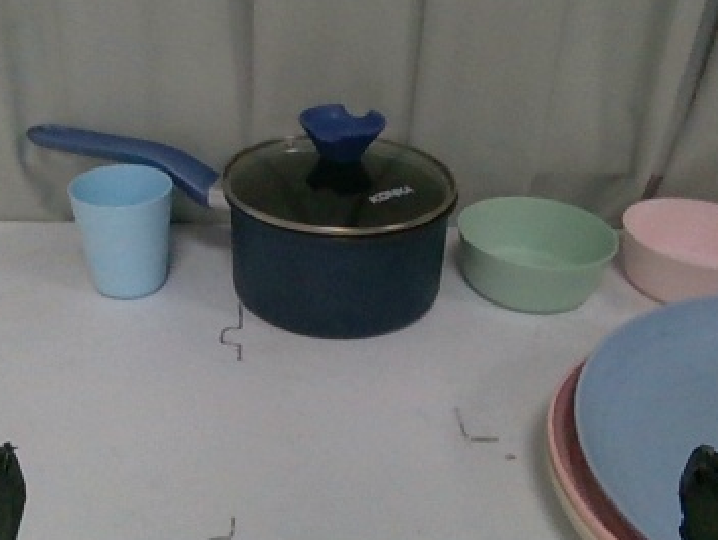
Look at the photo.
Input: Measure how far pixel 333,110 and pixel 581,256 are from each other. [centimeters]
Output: 23.2 cm.
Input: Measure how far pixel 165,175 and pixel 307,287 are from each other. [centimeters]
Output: 14.8 cm.
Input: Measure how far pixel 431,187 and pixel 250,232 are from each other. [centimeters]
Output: 13.1 cm.
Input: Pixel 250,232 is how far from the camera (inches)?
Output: 21.8 in.
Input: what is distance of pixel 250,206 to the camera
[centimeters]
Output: 54.9 cm.
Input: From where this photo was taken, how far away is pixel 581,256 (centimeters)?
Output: 66.0 cm.
